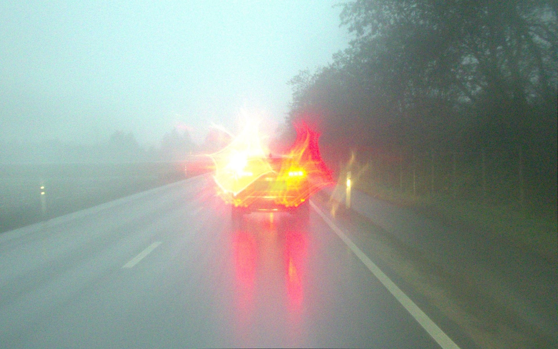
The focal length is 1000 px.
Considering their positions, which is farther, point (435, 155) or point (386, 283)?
point (435, 155)

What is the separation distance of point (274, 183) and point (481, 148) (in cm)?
2127

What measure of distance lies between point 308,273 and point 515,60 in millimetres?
15448

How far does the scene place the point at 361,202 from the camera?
28.4m

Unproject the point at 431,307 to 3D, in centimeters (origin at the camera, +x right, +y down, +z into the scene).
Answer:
(149, 130, 957)

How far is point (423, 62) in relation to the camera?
112 ft

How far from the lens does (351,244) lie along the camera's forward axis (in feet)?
58.8

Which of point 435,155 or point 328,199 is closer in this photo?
point 328,199

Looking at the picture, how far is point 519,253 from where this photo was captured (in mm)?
18784

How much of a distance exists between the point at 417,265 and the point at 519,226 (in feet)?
26.8

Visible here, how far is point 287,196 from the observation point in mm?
21167

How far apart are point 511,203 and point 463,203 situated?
195 cm

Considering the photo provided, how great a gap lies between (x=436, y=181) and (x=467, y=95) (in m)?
7.69

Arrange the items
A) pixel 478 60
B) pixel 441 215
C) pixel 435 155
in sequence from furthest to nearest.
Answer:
pixel 435 155, pixel 478 60, pixel 441 215

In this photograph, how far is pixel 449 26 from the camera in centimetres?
3487

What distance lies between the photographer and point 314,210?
2124 centimetres

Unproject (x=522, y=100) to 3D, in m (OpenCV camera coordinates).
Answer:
(8.20, -2.34, 33.32)

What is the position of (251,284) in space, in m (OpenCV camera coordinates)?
(-0.54, 2.41, 21.20)

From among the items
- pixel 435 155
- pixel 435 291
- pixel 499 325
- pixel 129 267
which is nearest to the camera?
pixel 499 325

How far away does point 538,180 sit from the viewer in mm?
32054

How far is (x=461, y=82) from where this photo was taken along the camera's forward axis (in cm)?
3835

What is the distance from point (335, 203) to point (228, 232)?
236cm

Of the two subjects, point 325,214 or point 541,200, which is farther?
point 541,200
